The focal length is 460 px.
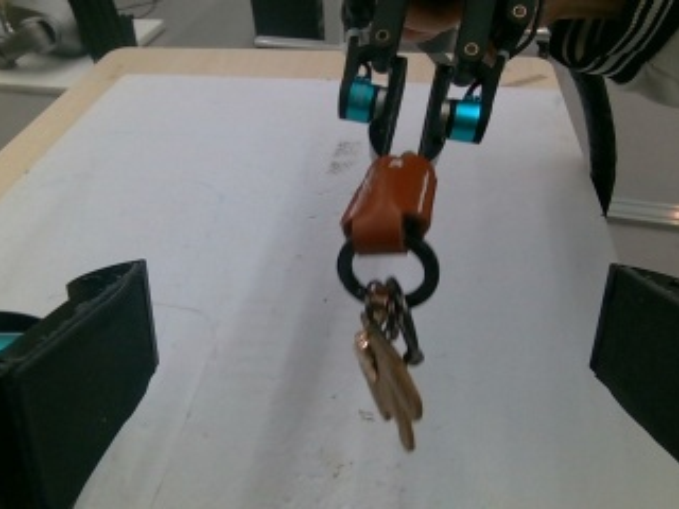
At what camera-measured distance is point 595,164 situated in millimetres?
374

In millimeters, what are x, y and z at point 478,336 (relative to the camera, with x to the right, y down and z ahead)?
(86, 51, 289)

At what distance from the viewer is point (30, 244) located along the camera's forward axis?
35.7 cm

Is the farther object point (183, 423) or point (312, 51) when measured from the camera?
point (312, 51)

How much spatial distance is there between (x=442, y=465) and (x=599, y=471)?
7.8cm

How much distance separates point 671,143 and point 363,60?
1.733 metres

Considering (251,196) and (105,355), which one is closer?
(105,355)

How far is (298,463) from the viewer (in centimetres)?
24.0

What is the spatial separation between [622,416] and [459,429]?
89 mm

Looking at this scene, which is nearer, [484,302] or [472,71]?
[472,71]

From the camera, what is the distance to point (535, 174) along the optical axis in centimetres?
39.3

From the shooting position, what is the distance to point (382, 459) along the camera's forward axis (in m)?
0.240

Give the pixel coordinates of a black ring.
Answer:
(387,268)

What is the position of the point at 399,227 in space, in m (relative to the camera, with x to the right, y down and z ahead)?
(0.015, -0.006, 0.113)

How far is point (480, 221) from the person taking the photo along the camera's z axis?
1.171 feet

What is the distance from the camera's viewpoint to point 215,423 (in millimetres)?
256

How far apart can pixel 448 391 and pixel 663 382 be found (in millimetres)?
195

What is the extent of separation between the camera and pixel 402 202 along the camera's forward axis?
4.65 inches
